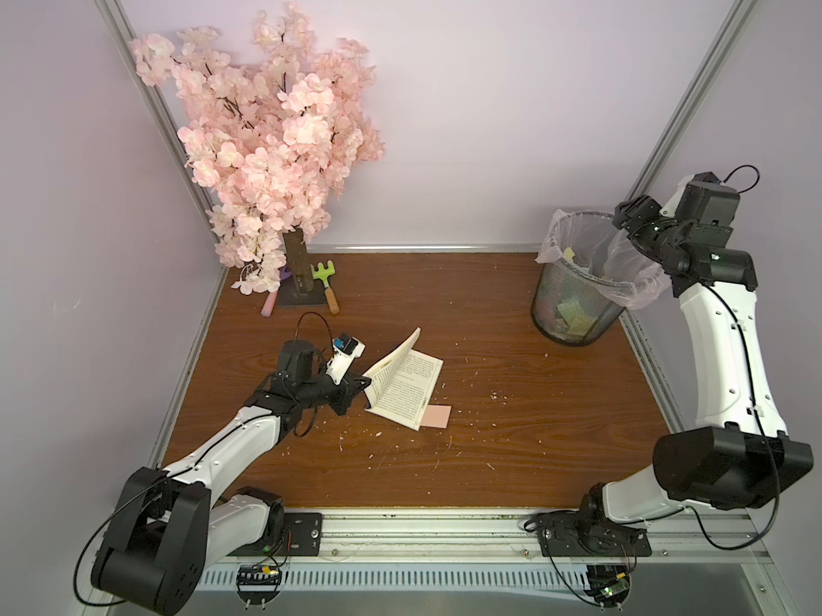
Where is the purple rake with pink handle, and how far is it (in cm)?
(266, 311), 107.4 cm
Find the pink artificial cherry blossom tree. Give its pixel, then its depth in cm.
(277, 140), 66.0 cm
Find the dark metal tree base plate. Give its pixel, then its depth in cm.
(288, 296), 112.8 cm
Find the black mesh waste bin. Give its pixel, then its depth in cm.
(572, 307), 94.3 cm
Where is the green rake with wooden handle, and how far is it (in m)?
(322, 273), 1.164 m
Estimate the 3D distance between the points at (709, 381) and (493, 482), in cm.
48.8
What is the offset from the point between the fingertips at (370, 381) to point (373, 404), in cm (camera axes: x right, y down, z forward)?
0.6, 6.1, 3.5
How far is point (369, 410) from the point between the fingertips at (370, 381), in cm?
9.2
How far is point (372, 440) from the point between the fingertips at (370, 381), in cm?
13.6
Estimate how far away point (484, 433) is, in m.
0.88
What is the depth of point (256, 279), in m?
0.78
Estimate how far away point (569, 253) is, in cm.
100.0
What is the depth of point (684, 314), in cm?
51.6
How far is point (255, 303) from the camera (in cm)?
111.1
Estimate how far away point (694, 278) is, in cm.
49.2
